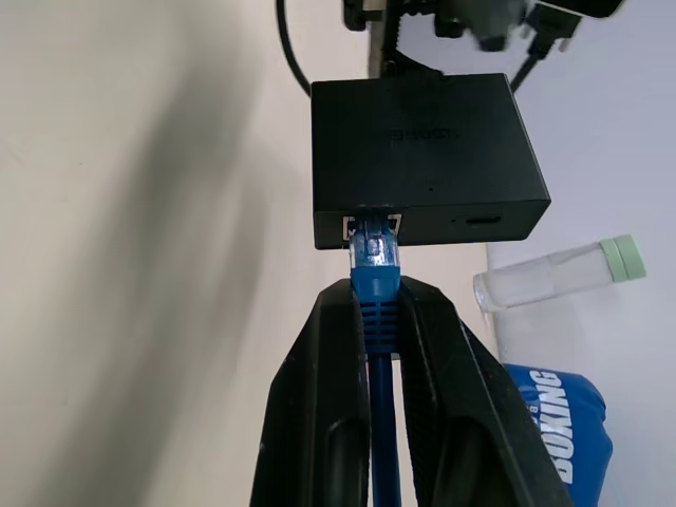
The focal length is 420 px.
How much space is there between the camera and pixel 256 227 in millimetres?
228

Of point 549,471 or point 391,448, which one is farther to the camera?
point 391,448

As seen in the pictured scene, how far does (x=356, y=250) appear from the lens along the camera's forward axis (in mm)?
100

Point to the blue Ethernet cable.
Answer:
(374, 254)

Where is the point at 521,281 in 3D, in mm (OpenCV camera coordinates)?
(251, 40, 576)

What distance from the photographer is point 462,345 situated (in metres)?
0.07

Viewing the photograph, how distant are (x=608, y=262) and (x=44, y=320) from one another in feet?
1.92

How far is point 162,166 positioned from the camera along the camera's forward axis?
0.588 ft

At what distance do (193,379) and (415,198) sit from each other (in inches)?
4.49

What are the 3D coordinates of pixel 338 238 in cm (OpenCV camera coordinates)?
(0.0, -0.4, 11.3)

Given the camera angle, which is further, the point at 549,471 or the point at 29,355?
the point at 29,355

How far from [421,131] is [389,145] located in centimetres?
1.0

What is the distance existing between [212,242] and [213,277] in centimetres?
1.7

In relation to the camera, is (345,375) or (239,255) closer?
(345,375)

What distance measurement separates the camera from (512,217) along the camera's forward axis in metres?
0.11

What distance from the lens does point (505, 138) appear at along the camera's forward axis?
0.11m

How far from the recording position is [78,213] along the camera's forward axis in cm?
13.9

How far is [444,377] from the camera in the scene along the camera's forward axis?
6.3 centimetres
